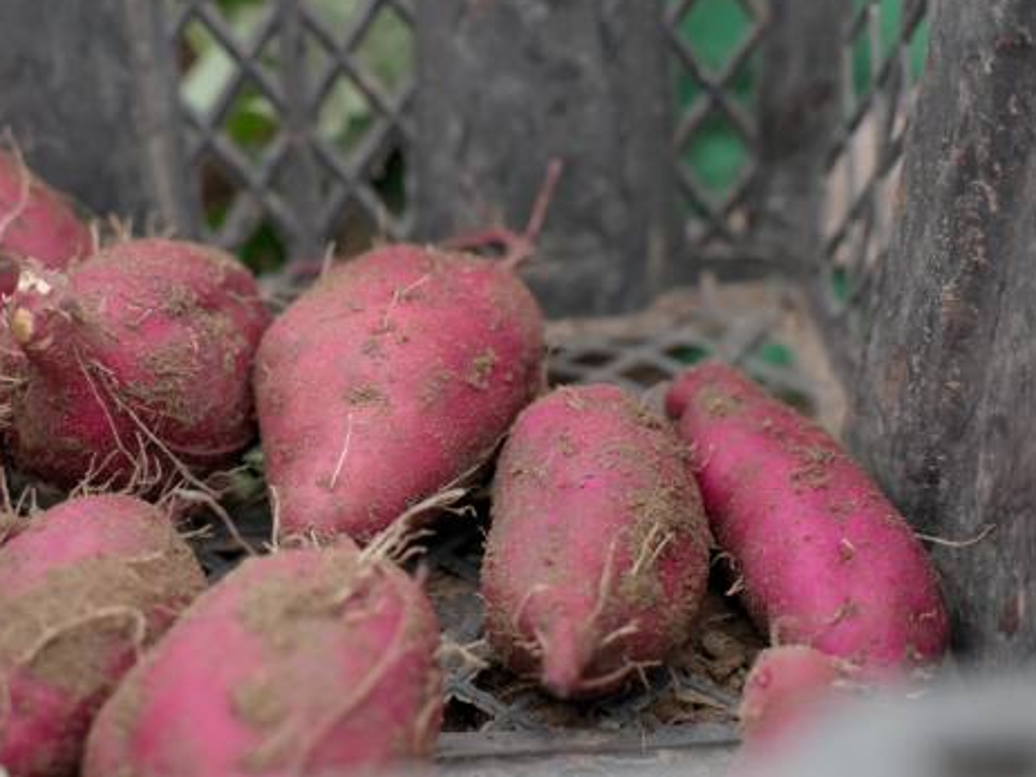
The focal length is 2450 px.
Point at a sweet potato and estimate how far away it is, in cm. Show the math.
Pixel: (591, 543)
Endpoints: (580, 697), (603, 386)
Size in pixels = sqrt((603 - 580)^2 + (697 - 386)^2) = 312 px
Real size: about 11.5 cm
Distance from the camera = focal length * real size / size in pixels = 2450 * 11.5 / 312 = 90.3 cm
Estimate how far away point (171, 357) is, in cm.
96.7
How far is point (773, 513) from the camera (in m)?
0.93
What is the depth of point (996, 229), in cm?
90.2
